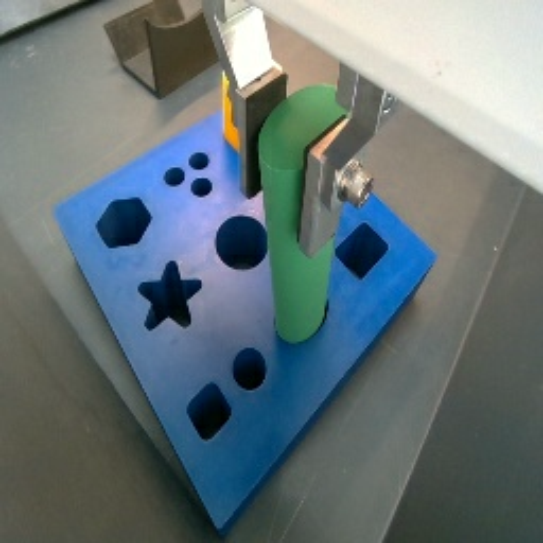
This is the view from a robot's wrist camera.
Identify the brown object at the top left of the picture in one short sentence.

It is a brown block-like piece with a curved, U-shaped channel in its top.

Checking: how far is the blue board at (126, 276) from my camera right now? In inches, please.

9.8 inches.

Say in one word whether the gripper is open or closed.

Closed

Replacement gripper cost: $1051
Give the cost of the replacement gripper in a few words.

It costs $1051.

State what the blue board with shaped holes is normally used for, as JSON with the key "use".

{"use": "inserting pegs into holes of matching shape"}

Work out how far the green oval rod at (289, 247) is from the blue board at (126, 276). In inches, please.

5.9 inches.

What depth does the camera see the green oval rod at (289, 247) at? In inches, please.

6.1 inches.

